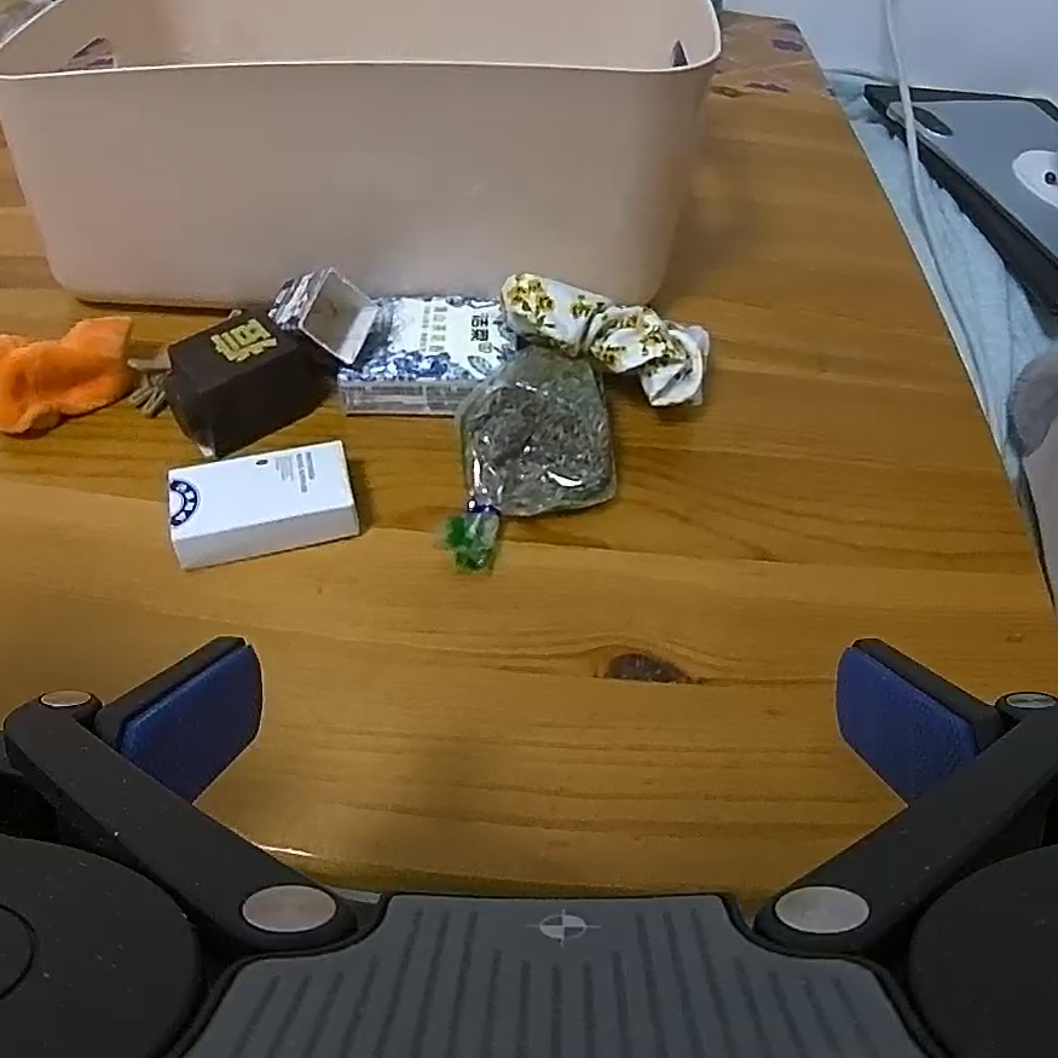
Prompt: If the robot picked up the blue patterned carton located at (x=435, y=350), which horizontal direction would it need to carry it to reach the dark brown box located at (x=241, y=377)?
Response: left

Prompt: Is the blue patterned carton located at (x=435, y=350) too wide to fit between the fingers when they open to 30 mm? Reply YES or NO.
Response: YES

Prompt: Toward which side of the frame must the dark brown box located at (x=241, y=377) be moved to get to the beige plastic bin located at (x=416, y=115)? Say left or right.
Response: right

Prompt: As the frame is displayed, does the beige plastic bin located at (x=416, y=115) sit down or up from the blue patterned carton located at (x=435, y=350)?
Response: up

